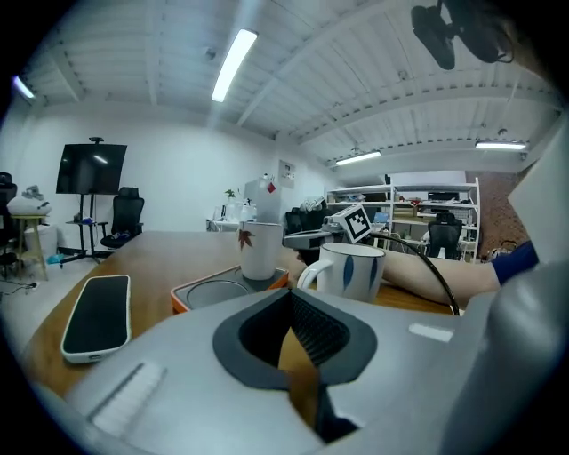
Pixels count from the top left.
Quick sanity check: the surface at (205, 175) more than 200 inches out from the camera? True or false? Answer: false
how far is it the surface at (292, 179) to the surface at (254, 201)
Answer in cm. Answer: 137.6 centimeters
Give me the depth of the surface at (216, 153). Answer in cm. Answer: 223.1 centimeters
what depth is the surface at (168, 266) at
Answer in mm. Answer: 239 millimeters
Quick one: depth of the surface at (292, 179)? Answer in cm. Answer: 320.8 centimeters
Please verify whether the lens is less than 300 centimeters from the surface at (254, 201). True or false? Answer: true
